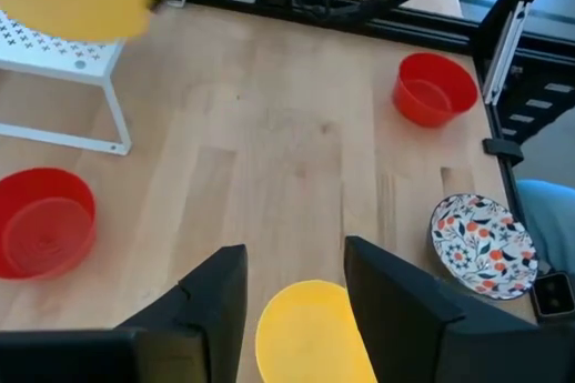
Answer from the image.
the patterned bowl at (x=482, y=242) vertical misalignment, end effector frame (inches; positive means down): 6
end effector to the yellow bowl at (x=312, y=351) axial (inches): 7
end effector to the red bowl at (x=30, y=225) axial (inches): 10
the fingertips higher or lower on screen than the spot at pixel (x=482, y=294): higher
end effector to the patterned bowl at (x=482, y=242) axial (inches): 11
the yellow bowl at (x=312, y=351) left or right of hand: right
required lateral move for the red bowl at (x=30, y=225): left
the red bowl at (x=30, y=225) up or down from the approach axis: down
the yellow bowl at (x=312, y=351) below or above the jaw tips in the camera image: below
